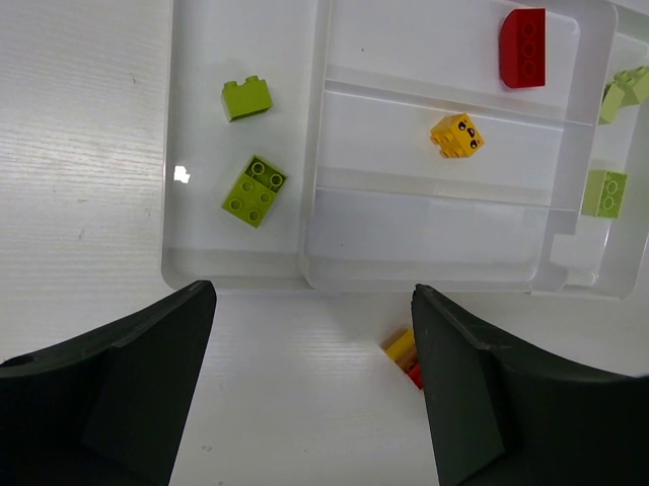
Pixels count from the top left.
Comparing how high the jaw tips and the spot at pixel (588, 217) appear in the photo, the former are lower.
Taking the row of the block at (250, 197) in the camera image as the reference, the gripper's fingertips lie below it.
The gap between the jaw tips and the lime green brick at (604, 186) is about 39.2 cm.
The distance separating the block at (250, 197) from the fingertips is 17.0 cm.
